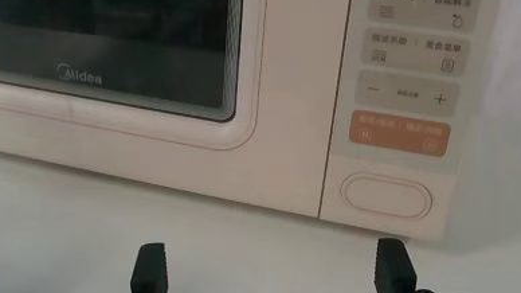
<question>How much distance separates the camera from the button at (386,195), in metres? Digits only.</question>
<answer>0.340</answer>
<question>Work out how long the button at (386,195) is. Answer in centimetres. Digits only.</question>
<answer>5.5</answer>
